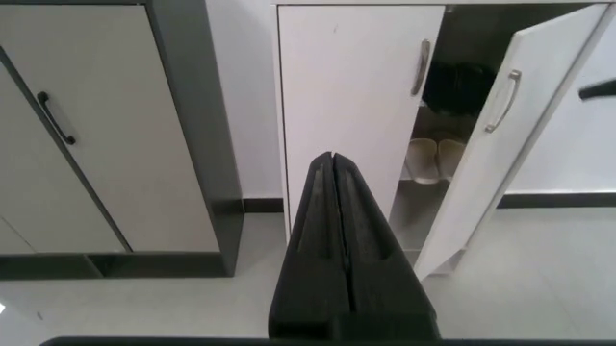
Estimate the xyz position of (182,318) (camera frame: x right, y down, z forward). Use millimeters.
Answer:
(-356, 401, 884)

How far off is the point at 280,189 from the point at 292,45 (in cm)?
64.6

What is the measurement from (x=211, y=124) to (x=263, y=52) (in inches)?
8.80

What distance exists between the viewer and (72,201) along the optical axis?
0.74 meters

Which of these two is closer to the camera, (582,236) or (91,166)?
(91,166)

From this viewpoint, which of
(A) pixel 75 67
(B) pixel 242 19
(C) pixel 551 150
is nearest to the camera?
(A) pixel 75 67

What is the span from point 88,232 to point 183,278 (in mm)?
296

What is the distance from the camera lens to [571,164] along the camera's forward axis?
1068mm

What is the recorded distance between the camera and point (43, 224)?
0.80 metres

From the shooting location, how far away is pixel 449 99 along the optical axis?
28.94 inches

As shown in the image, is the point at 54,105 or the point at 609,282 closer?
the point at 54,105

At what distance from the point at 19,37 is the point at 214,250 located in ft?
1.97

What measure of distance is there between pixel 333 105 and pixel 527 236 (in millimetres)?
933

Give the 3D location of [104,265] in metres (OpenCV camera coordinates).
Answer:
(-0.620, 0.269, 0.946)

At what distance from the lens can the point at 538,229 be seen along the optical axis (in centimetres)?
109.1

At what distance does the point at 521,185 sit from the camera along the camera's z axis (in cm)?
113.3

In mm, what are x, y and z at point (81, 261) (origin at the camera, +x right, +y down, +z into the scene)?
(-667, 248, 913)

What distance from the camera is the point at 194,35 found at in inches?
25.39

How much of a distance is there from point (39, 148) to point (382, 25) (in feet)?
2.33

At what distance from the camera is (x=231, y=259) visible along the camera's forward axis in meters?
0.96

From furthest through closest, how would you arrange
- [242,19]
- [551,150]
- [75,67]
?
[551,150], [242,19], [75,67]

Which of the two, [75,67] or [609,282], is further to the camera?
[609,282]

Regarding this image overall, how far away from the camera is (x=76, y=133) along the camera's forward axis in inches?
24.35
